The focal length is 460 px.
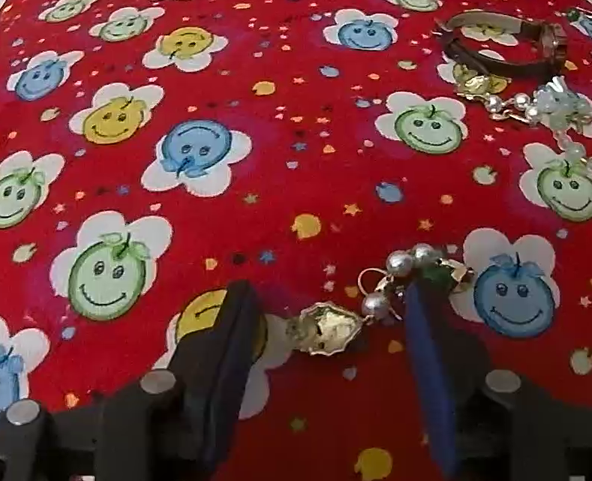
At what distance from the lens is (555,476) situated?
0.055m

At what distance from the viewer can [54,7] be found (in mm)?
233

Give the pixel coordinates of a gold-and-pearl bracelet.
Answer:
(381,304)

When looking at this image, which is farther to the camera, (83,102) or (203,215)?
(83,102)

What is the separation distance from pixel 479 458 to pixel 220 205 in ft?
0.360

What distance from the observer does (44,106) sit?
180 millimetres

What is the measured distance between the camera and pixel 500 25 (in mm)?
211

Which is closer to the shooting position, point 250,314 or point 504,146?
point 250,314

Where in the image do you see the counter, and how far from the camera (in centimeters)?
(261, 124), 17.0 centimeters

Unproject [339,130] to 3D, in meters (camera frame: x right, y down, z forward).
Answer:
(0.016, -0.041, 0.168)

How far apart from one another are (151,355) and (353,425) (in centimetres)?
5.7

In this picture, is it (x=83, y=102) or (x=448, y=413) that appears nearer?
(x=448, y=413)

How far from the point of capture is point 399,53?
20.0cm

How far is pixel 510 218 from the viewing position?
5.65 inches

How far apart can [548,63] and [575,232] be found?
9.0 centimetres

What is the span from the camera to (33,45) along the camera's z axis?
0.207 metres

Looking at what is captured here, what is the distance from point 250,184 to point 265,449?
0.085m

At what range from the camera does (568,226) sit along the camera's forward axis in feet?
0.459

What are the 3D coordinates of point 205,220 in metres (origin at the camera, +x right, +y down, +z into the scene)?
(-0.029, -0.006, 0.146)
